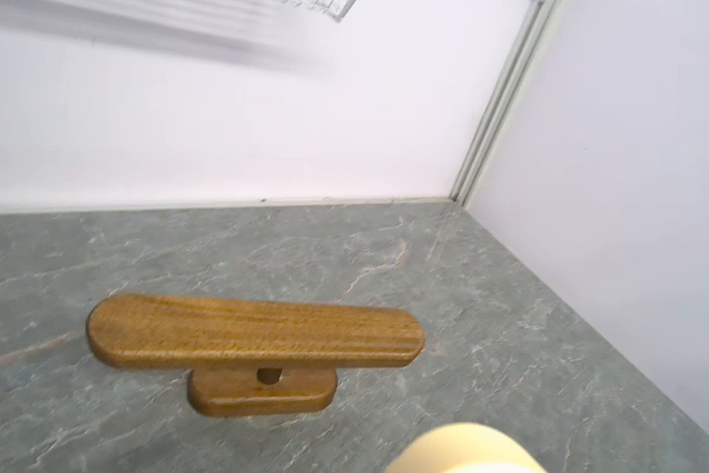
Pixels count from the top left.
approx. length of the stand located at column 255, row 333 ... 22.0 cm
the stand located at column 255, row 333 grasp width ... 9.5 cm
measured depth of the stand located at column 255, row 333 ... 31.9 cm
